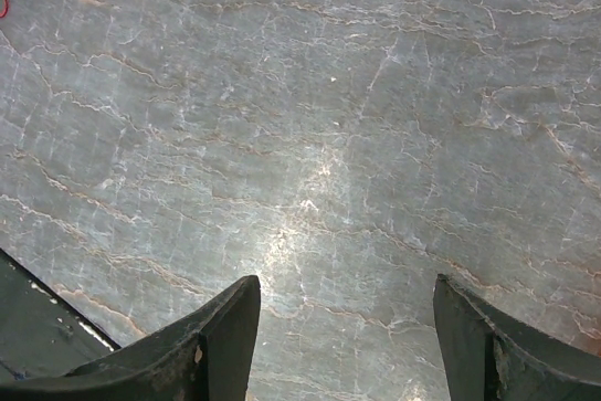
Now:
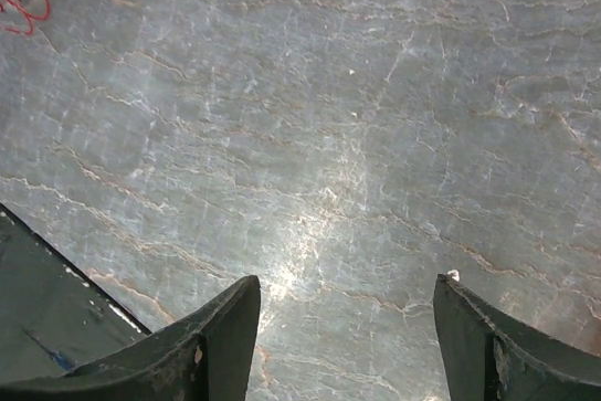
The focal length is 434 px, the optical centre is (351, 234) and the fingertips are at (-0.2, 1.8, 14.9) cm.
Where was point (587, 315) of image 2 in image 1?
[574, 331]
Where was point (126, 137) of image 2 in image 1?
[95, 145]
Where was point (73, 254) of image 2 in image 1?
[39, 269]
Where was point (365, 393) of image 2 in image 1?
out of view
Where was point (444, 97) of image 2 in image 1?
[429, 107]
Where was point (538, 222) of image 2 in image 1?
[525, 236]
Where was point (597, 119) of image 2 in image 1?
[584, 132]
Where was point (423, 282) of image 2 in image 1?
[409, 297]
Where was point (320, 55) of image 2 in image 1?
[301, 61]
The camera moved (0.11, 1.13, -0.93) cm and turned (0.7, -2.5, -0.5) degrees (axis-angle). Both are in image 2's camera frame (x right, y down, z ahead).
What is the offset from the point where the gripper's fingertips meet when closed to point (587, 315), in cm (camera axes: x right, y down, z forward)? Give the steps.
In image 1: (574, 331)
Lens distortion: small
Without the rotation = (574, 331) rotated by (-0.7, 2.5, 0.5) degrees = (598, 341)
Disparity in y = 341 - 315 = 26 px
Pixels from centre = 341 - 234 = 107 px
Depth = (focal length · move down - pixels from centre · move ahead) / disparity = (434 · 1.13 - 107 · (-0.93)) / 26 = (490.42 - (-99.51)) / 26 = 589.93 / 26 = 22.7 cm
Right of the camera ≈ 12.5 cm
Down from the camera ≈ 4.3 cm
From the fingertips = (right, down, depth) - fingertips = (12.5, 4.3, 22.7) - (-0.2, 1.8, 14.9) = (12.7, 2.5, 7.8) cm
Would closing now pinch that exact spot? no
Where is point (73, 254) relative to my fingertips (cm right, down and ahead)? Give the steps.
In image 1: (39, 269)
Lens distortion: small
Without the rotation = (39, 269) rotated by (-0.7, 2.5, 0.5) degrees = (66, 271)
Disparity in y = 271 - 254 = 17 px
Pixels from centre = 271 - 234 = 37 px
Depth = (focal length · move down - pixels from centre · move ahead) / disparity = (434 · 1.13 - 37 · (-0.93)) / 17 = (490.42 - (-34.41)) / 17 = 524.83 / 17 = 30.9 cm
Right of the camera ≈ -20.1 cm
Down from the camera ≈ 1.4 cm
From the fingertips = (right, down, depth) - fingertips = (-20.1, 1.4, 30.9) - (-0.2, 1.8, 14.9) = (-19.9, -0.4, 16.0) cm
Would closing now pinch that exact spot? no
